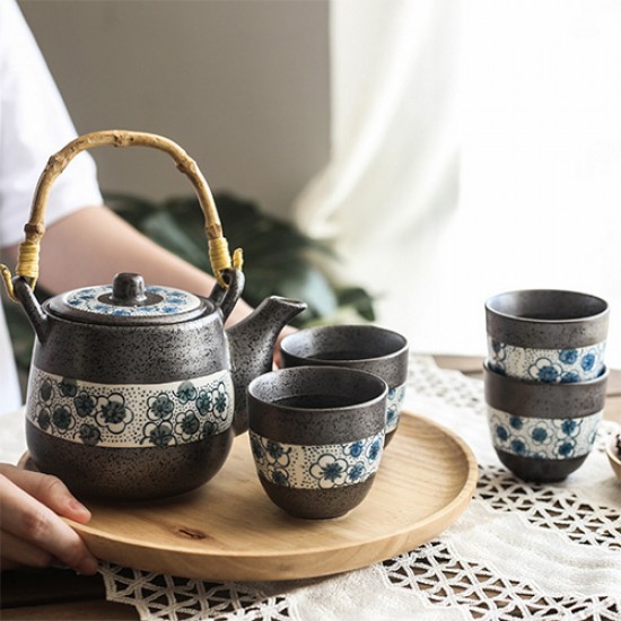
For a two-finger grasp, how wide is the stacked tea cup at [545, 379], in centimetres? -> Close to 7.6 cm.
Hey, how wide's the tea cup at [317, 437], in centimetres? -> Probably around 7.4 cm.
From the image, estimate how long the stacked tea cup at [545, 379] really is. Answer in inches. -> Roughly 4.7 in.
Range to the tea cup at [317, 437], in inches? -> I'd estimate 32.7 in.
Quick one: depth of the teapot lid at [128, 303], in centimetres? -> The camera is 88.1 cm from the teapot lid at [128, 303].
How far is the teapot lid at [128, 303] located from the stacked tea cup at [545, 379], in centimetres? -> Close to 26.2 cm.
